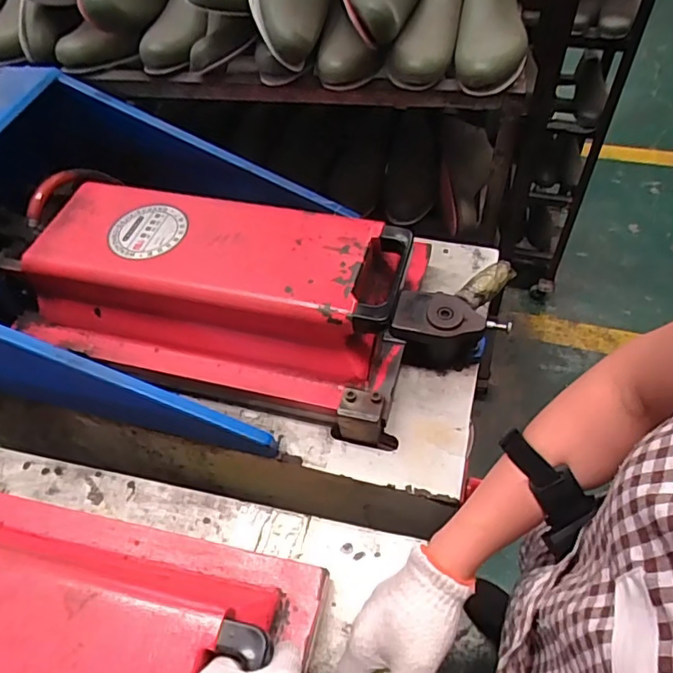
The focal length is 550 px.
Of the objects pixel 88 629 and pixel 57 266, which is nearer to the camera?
pixel 88 629

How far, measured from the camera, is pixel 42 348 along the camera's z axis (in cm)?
60.1

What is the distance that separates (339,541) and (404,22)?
2.103 ft

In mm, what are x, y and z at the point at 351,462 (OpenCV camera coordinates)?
(17, 144, 633)

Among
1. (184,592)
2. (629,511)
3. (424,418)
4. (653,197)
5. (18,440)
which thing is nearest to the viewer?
(629,511)

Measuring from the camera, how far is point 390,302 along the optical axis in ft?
1.998

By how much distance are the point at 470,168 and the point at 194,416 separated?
745 millimetres

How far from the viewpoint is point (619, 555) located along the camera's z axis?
302 millimetres

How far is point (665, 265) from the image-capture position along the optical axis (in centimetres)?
192.8

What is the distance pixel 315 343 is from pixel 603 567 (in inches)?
14.96

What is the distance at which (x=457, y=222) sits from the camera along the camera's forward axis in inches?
35.10

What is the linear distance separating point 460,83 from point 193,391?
20.74 inches

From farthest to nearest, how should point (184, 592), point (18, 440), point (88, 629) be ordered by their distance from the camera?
point (18, 440) > point (184, 592) > point (88, 629)

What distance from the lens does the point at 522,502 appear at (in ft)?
1.459

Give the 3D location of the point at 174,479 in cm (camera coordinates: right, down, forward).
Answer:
(-22.9, 20.3, 79.3)

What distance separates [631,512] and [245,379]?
45.6 centimetres

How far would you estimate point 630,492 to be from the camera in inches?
11.93

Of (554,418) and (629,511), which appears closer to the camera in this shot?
(629,511)

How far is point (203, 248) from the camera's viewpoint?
68.7 centimetres

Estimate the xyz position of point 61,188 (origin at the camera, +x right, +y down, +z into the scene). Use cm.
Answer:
(-39.0, -20.9, 79.8)

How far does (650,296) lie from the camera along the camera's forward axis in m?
1.869

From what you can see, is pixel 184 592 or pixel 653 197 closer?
pixel 184 592

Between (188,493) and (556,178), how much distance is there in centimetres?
147.3
